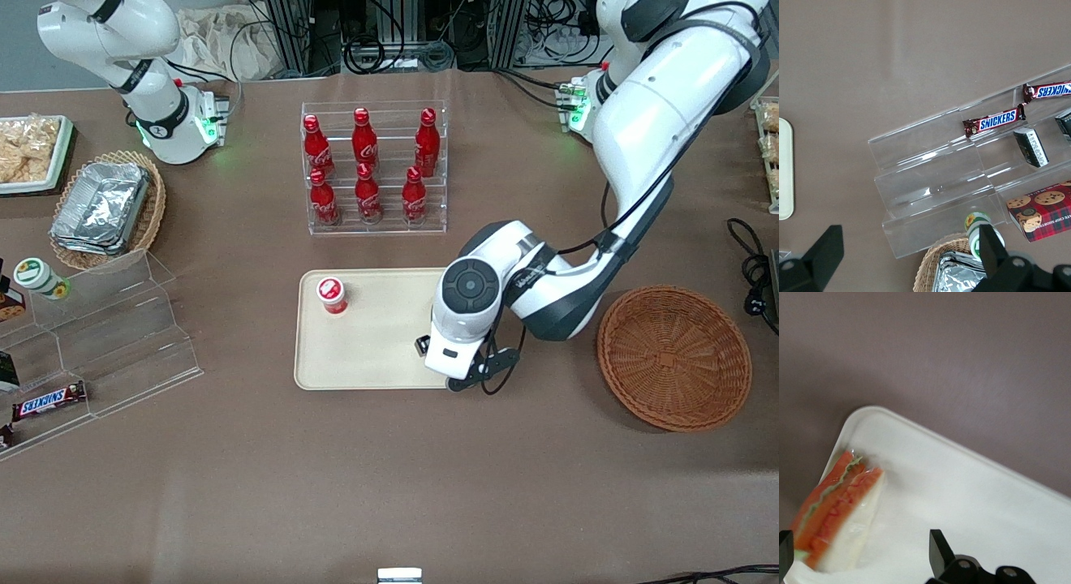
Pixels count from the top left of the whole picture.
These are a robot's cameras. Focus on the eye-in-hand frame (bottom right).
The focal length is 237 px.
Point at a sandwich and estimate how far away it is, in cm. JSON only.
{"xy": [841, 511], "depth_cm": 22.7}
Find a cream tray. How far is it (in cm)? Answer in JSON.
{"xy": [972, 492], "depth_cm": 28.0}
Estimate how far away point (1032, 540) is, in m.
0.292
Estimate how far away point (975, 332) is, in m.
0.246
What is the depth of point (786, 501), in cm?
29.2
